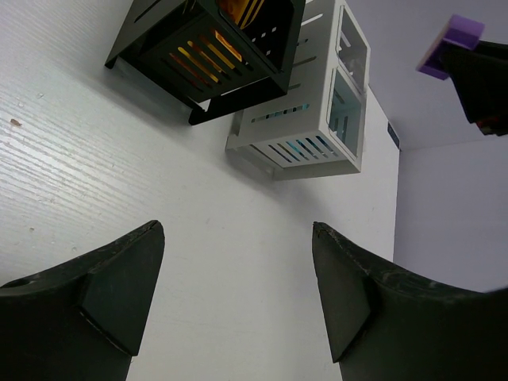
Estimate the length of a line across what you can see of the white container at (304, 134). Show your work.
Actual span ≈ 21.8 cm
Opposite edges: (279, 178), (363, 36)
Span in pixels = √((363 − 279)² + (178 − 36)²) = 165 px
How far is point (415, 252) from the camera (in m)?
0.859
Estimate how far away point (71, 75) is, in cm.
25.9
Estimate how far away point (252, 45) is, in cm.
23.1
